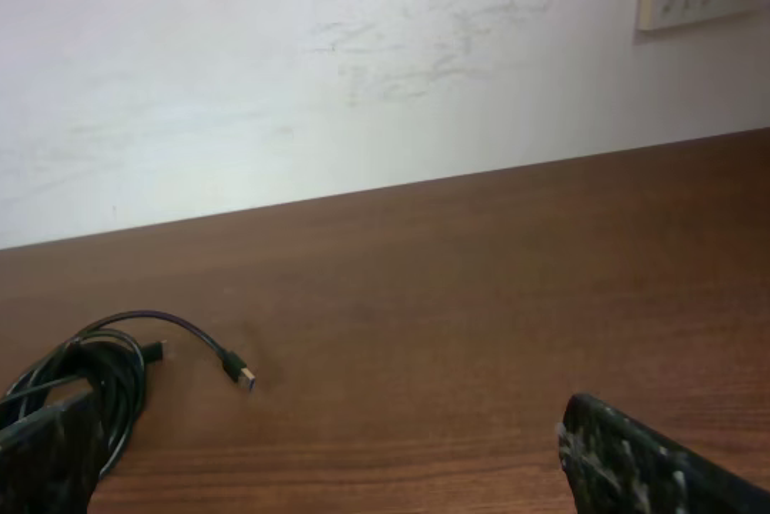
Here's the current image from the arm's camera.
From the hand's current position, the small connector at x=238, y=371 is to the left.
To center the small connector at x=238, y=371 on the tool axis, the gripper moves 7.4 cm to the left and 15.8 cm down.
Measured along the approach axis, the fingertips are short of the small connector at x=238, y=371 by 21.3 cm.
